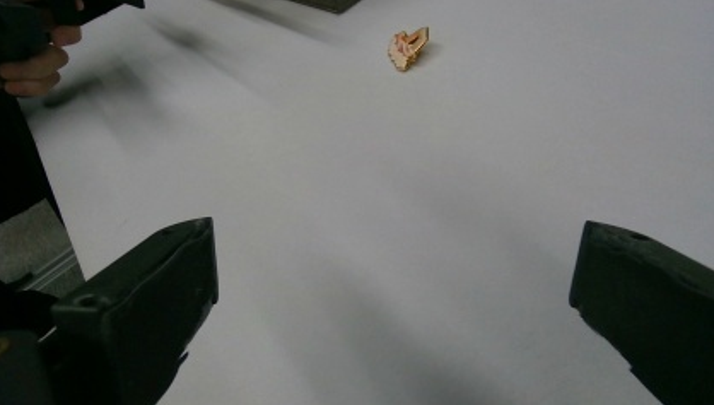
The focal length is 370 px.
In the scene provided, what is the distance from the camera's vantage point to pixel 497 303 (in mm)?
146

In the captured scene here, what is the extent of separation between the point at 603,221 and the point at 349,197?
0.379ft

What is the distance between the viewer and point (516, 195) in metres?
0.171

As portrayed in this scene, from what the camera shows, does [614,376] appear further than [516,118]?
No

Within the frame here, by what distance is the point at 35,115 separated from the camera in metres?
0.357

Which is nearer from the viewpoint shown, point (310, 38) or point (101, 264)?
point (101, 264)

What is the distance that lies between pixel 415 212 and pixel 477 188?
32 mm

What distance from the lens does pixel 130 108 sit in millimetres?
317

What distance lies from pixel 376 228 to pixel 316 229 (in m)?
0.032

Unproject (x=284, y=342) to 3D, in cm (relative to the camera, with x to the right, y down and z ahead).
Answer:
(-3.1, 6.0, 16.0)

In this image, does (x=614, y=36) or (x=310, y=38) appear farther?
(x=310, y=38)

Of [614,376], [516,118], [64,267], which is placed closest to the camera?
[614,376]

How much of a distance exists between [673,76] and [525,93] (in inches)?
2.72

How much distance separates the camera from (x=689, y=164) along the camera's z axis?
158 mm

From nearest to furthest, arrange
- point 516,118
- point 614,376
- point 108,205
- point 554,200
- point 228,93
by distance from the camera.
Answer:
point 614,376
point 554,200
point 516,118
point 108,205
point 228,93

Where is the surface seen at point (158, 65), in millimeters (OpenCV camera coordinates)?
(-192, -132, 355)

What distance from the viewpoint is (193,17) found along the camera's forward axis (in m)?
0.402

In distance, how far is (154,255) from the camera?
62 mm

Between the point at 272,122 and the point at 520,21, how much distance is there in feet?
0.590

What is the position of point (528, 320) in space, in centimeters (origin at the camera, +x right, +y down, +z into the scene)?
(6.4, 4.4, 13.9)

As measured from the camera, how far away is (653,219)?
14.8 centimetres

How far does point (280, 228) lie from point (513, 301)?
0.117 m

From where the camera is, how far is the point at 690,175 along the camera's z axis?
6.10 inches
